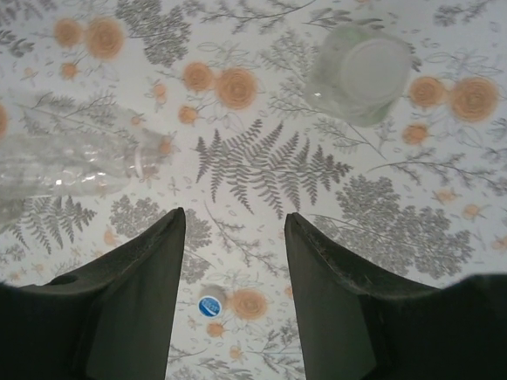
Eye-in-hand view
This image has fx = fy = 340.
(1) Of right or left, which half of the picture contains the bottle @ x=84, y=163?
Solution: left
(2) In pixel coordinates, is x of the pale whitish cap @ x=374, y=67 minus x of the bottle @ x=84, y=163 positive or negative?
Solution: positive
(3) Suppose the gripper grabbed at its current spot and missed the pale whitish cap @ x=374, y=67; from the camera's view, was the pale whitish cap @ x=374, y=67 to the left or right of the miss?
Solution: right
